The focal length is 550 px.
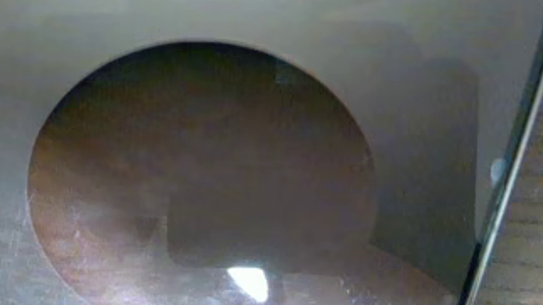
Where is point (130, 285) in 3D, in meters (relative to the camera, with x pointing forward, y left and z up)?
(0.078, 0.021, -0.020)

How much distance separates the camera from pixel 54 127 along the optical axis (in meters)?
0.068

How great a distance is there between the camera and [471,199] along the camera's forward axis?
0.255ft

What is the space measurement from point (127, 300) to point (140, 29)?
40 millimetres

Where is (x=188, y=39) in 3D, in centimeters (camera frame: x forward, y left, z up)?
(6.5, 1.0, 1.3)

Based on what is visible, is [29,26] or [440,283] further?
[440,283]

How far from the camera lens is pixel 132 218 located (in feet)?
0.242

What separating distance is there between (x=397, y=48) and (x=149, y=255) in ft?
0.140

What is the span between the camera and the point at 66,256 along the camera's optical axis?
7.5 cm

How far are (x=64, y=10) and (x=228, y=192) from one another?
3.1 centimetres

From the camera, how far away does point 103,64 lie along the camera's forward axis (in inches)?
2.56

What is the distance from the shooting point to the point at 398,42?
0.068 meters

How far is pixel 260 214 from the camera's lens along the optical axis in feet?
0.247

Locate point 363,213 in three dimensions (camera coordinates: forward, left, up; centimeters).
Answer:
(7.7, -1.2, -0.8)

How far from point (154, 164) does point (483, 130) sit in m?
0.042

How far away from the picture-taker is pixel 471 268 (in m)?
0.083

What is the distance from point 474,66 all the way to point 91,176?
50 mm

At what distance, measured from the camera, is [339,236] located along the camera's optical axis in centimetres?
7.8

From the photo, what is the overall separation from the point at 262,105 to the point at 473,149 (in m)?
0.028
